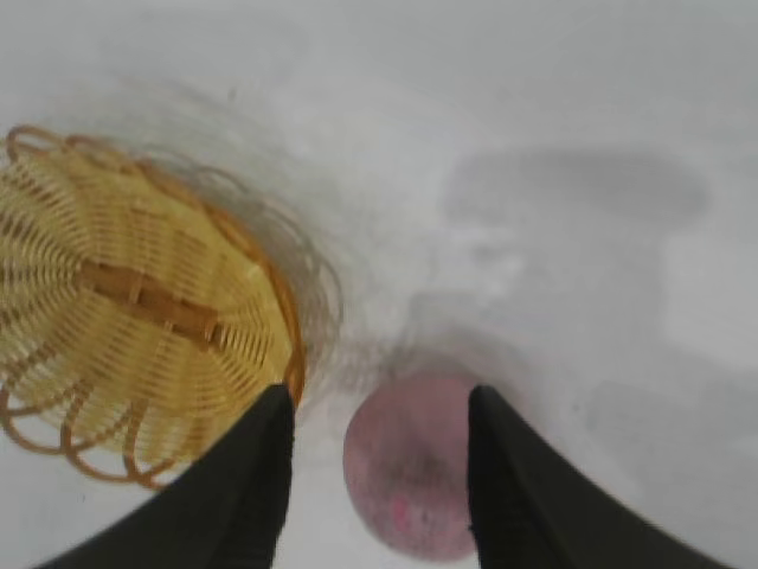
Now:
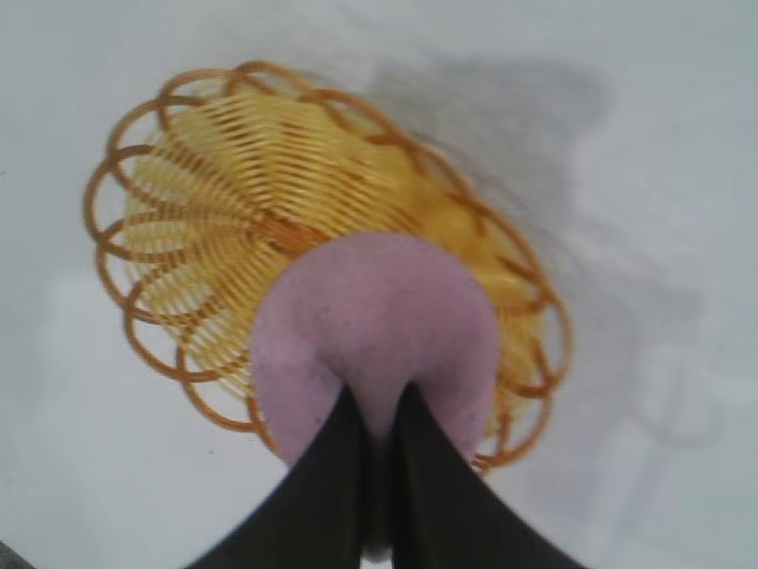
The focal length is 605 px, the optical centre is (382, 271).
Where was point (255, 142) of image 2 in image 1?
[61, 199]
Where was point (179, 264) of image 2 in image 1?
[13, 320]
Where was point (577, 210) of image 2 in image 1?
[341, 205]
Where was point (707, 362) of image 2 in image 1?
[485, 325]
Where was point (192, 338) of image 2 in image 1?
[20, 381]
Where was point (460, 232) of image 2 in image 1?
[214, 236]
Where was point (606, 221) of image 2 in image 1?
[367, 209]
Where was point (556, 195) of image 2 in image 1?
[321, 195]
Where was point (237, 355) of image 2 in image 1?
[63, 392]
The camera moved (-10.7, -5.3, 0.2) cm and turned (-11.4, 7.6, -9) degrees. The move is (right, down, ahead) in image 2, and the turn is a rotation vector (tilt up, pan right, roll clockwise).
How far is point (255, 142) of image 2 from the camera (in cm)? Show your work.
In image 1: (61, 199)
Lens distortion: small
With the camera's turn undone = (61, 199) rotated by (11.4, -7.6, 9) degrees = (-45, -5)
Disparity in x = -45 - 255 = -300 px
Pixels from centre = -45 - 382 = -427 px
Depth = (focal length × move right - pixels from centre × move ahead) / disparity = (605 × (-10.7) - (-427) × 0.2) / (-300) = (-6473.5 - (-85.4)) / (-300) = -6388.1 / (-300) = 21.3 cm
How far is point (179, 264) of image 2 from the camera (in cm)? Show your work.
In image 1: (13, 320)
Lens distortion: small
With the camera's turn undone = (13, 320) rotated by (11.4, -7.6, 9) degrees = (-107, 126)
Disparity in x = -107 - 179 = -286 px
Pixels from centre = -107 - 382 = -489 px
Depth = (focal length × move right - pixels from centre × move ahead) / disparity = (605 × (-10.7) - (-489) × 0.2) / (-286) = (-6473.5 - (-97.8)) / (-286) = -6375.7 / (-286) = 22.3 cm
